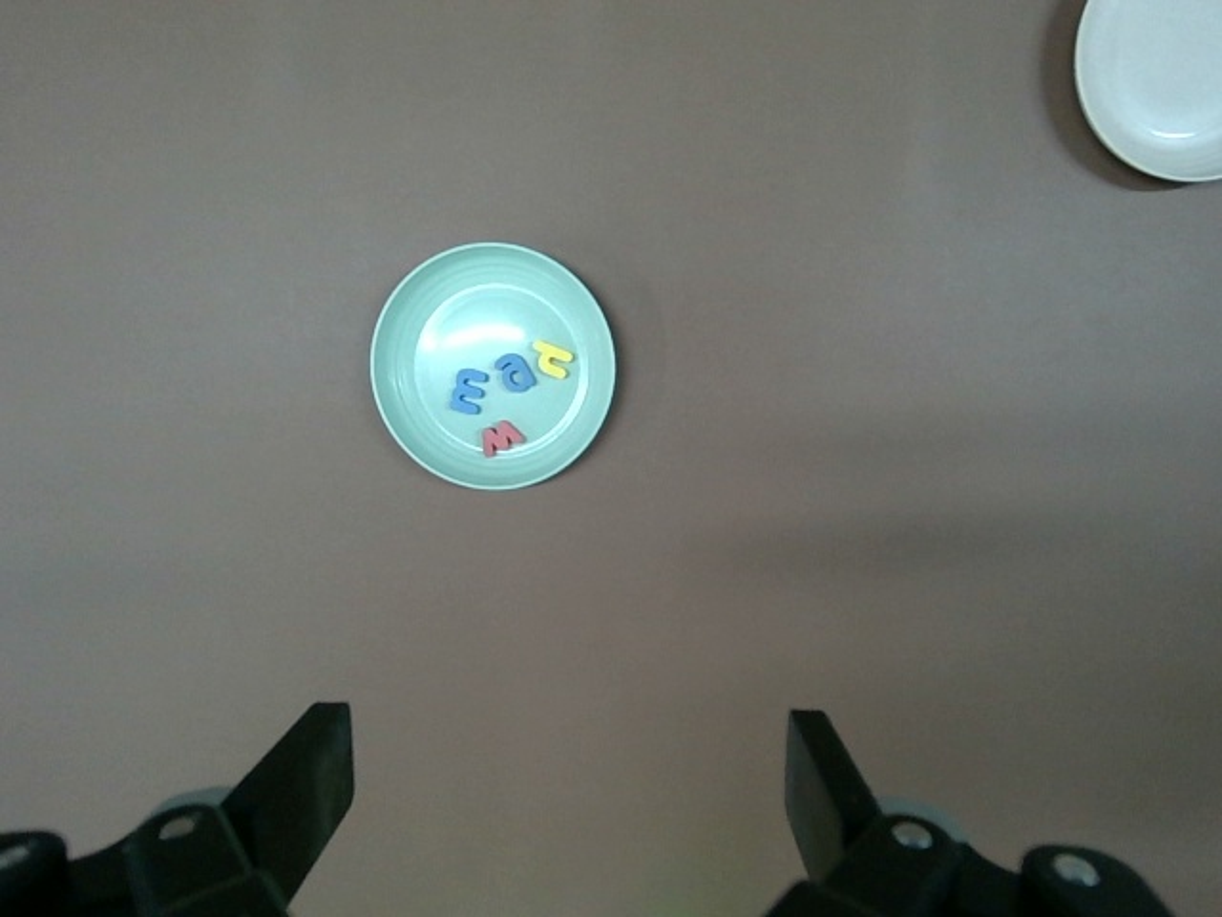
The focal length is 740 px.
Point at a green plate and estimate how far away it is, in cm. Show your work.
Position in the image: (493, 354)
Opposite edges: (492, 243), (492, 488)
Apparent size = 488 − 243 = 245 px
Physical size ≈ 19.8 cm
Depth = focal length × physical size ÷ apparent size = 740 × 19.8 ÷ 245 = 59.8 cm
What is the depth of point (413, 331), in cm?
61.6
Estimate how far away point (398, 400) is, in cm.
61.6
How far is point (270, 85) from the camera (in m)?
0.60
